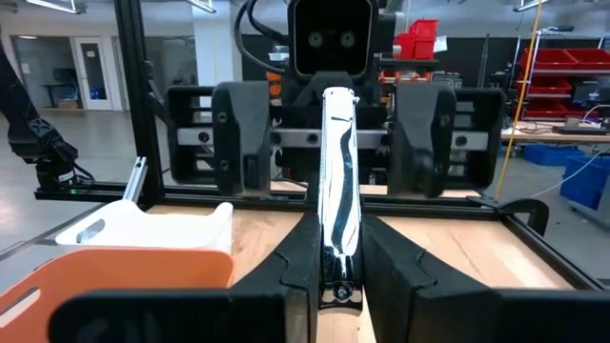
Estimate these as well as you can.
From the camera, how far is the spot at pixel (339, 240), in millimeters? 94 millimeters.
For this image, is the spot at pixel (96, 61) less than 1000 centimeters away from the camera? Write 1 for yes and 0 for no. 1
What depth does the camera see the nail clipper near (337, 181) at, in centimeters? 10.7 centimeters.
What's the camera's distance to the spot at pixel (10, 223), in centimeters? 233.6 centimeters.
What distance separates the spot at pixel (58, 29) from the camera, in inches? 171.2 inches.
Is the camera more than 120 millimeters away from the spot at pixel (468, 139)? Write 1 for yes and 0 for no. 1
